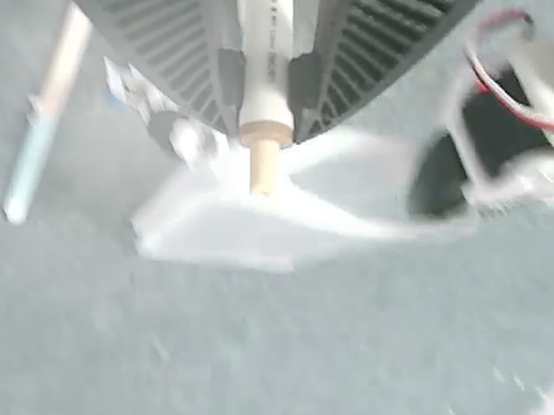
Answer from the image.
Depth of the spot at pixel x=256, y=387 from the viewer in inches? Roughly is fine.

25 inches.

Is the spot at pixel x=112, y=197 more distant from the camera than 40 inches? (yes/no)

No.

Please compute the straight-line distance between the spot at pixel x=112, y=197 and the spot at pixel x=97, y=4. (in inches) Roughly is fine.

15 inches.

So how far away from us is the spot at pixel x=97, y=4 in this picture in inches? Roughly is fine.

3 inches.

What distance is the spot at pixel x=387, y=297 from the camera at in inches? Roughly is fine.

25 inches.

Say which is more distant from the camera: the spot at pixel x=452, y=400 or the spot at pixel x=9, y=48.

The spot at pixel x=452, y=400.

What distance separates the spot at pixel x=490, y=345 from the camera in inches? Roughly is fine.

30 inches.

